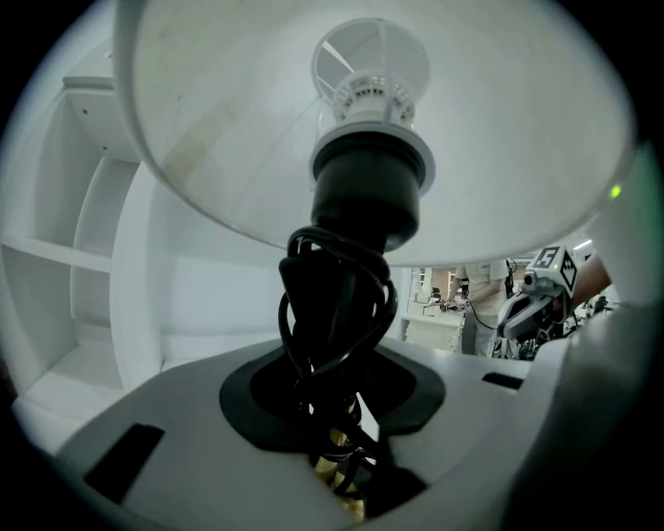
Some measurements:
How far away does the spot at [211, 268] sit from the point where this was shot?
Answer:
Its depth is about 35.4 cm.
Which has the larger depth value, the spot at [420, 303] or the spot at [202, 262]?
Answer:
It's the spot at [420, 303].
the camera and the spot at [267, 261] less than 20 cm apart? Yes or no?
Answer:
no
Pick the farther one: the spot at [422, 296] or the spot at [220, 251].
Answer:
The spot at [422, 296], by depth.
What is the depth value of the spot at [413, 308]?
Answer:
121.1 cm from the camera.
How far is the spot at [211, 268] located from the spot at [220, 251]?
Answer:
Best guess: 5.1 cm.
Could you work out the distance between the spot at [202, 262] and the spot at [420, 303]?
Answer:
About 143.5 cm, straight-line.
